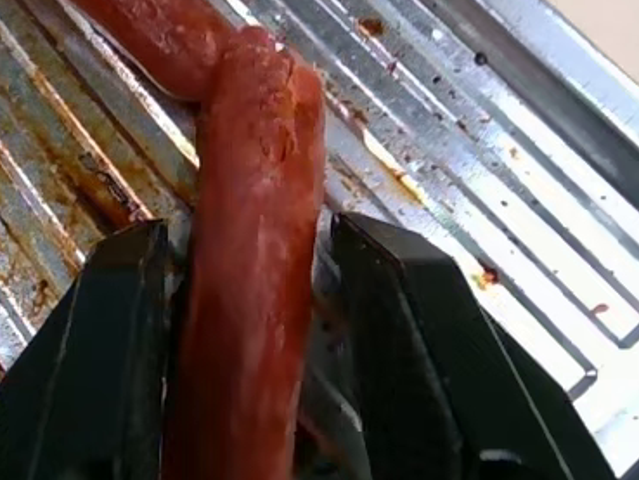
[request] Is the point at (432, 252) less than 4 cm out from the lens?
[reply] no
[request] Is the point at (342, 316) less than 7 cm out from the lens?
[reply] no
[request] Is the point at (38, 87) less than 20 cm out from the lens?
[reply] yes
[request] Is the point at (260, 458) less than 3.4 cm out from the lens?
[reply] no
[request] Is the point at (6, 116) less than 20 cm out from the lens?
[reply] yes
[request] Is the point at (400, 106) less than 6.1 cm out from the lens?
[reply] no
